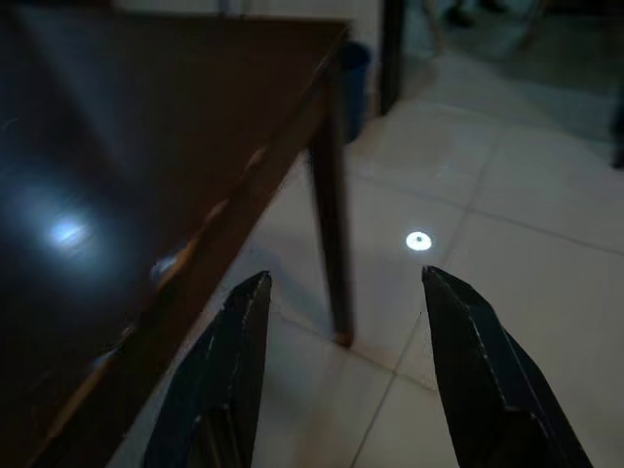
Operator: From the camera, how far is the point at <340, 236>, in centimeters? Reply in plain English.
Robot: The range from the camera to the point at <340, 236> is 60.0cm.
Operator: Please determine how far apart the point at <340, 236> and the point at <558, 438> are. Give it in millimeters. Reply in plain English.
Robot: Between the point at <340, 236> and the point at <558, 438>, the distance is 539mm.
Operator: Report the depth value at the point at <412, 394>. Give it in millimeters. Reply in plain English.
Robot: Looking through the camera, the point at <412, 394> is about 810mm away.
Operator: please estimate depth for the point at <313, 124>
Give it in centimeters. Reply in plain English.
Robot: The point at <313, 124> is at a depth of 37.9cm.
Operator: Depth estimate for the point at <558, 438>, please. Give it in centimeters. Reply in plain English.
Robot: The point at <558, 438> sits 6.2cm from the camera.
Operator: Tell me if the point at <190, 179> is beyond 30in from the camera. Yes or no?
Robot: no
